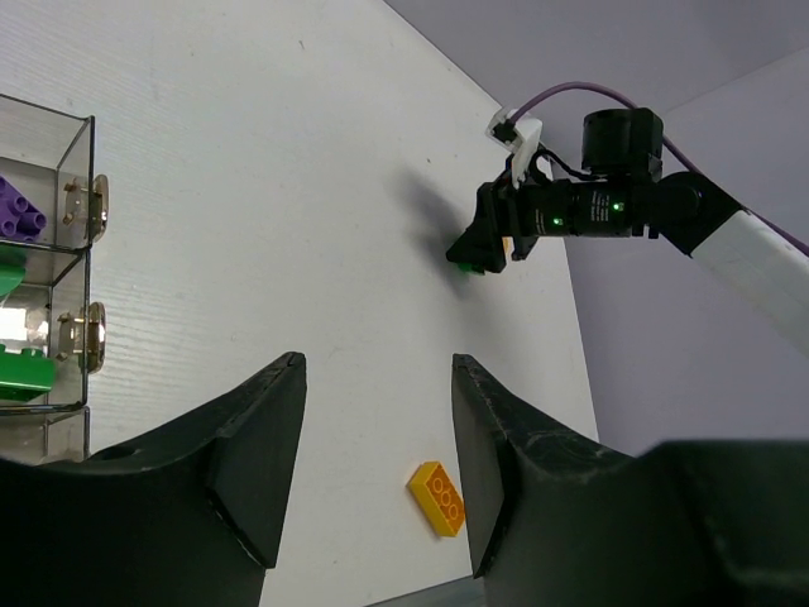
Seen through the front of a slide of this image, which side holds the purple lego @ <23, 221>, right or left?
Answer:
left
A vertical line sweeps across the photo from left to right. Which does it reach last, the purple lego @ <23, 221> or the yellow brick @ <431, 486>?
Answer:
the yellow brick
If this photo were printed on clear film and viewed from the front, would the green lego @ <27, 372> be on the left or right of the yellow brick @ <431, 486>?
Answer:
left
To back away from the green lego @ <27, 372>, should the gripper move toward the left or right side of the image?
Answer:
right
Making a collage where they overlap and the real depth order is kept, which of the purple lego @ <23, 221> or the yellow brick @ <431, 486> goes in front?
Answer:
the purple lego
